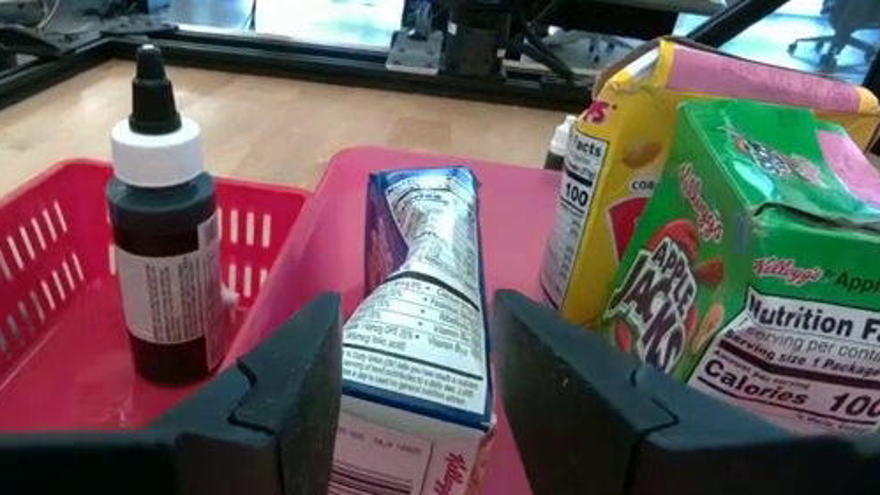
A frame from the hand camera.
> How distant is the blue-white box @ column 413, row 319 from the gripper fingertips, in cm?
2.6 centimetres from the fingertips.
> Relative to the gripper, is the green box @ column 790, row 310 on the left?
no
